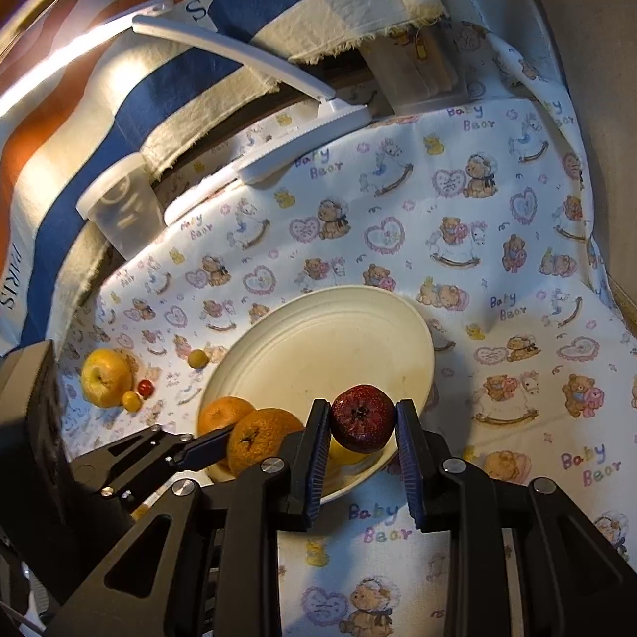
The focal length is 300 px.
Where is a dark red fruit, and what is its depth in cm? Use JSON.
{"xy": [361, 412], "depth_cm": 11.6}
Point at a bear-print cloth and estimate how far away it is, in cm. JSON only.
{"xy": [544, 385], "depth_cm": 17.4}
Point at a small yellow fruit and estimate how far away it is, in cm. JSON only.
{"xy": [130, 401], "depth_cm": 29.8}
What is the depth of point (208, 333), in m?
0.332
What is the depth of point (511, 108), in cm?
17.8
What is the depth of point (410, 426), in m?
0.103
